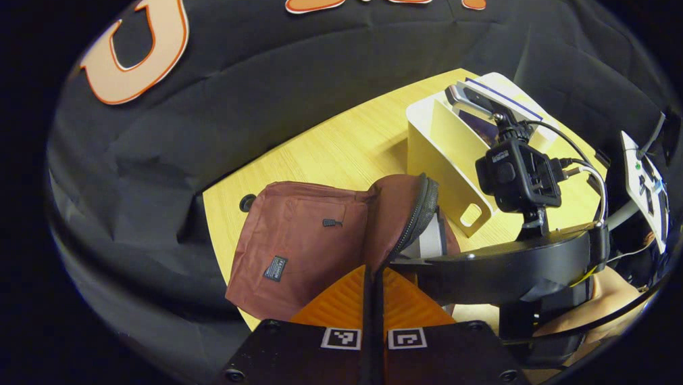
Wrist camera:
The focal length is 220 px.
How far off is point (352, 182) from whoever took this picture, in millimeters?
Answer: about 492 millimeters
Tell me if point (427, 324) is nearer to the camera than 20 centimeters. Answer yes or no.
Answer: yes
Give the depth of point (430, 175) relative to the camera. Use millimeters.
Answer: about 380 millimeters
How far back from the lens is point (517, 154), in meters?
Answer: about 0.119 meters
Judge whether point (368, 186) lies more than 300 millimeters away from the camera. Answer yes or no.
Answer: yes
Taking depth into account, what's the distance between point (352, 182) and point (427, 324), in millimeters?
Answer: about 429 millimeters
